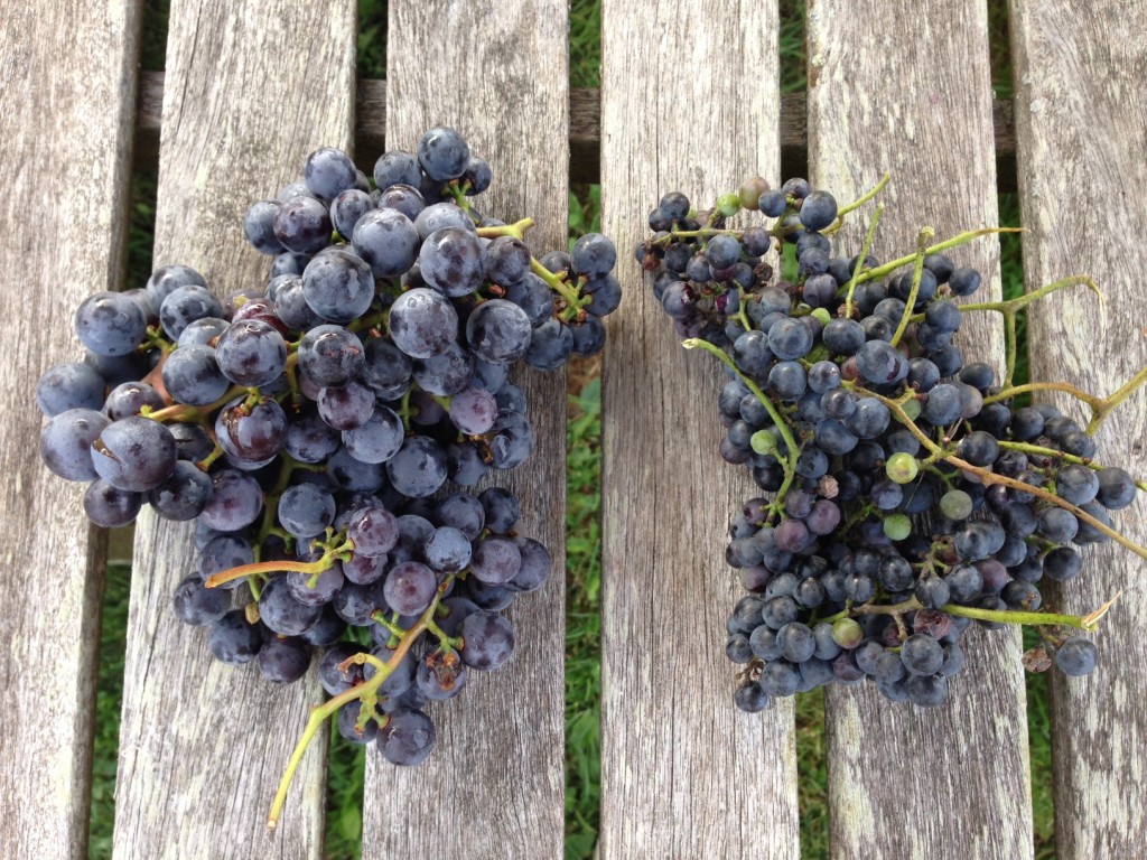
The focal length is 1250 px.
the small grape bunch near (x=339, y=431) camera depth - 28.8 cm
camera depth of the green stem near (x=345, y=699) - 28.0 cm
spatial distance the green stem near (x=345, y=699) to the grape stem near (x=985, y=615) - 14.6 cm
far object point (x=906, y=11) vs the dark blue grape near (x=338, y=286) - point (x=906, y=11)
greater camera distance (point (x=1102, y=704), the grape stem near (x=985, y=615)) - point (x=1102, y=704)
point (x=882, y=326) camera depth - 29.8 cm
camera-to-point (x=836, y=20) distance - 36.0 cm
